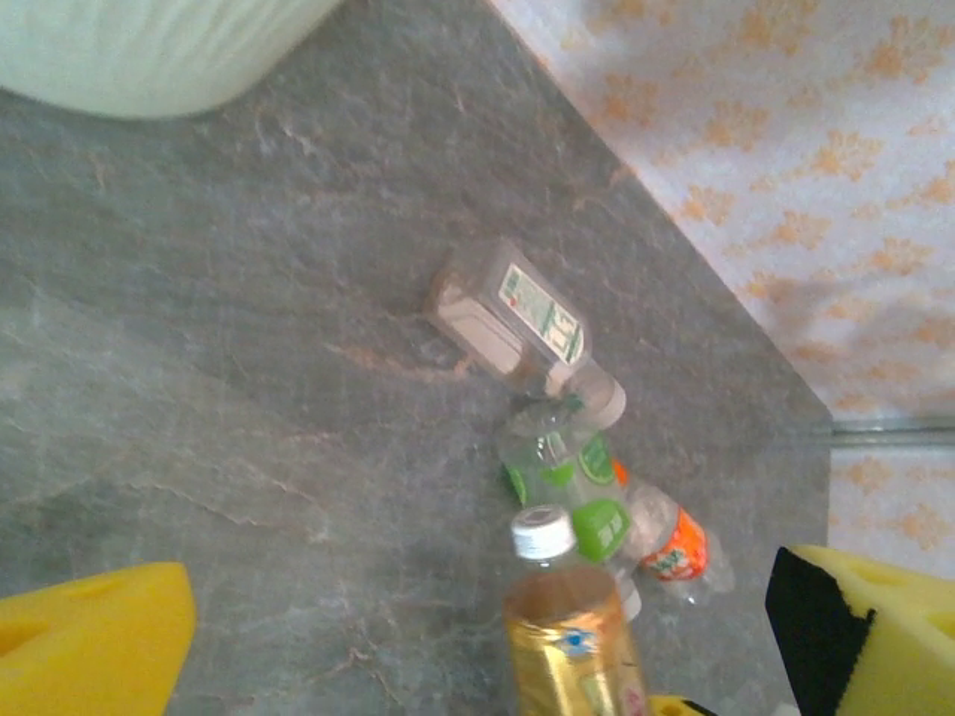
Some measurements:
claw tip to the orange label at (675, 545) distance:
0.390 metres.
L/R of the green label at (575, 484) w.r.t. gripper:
Right.
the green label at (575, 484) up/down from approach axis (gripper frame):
Down 0.157 metres.
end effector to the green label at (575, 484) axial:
0.226 metres.
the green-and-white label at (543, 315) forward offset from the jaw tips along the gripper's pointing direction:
0.269 metres.
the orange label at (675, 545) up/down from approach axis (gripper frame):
Down 0.244 metres.
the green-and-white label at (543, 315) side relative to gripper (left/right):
Right.
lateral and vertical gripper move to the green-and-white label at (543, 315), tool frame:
Right 0.040 metres, down 0.061 metres.
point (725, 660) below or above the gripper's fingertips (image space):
Below.
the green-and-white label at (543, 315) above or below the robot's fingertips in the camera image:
Above.
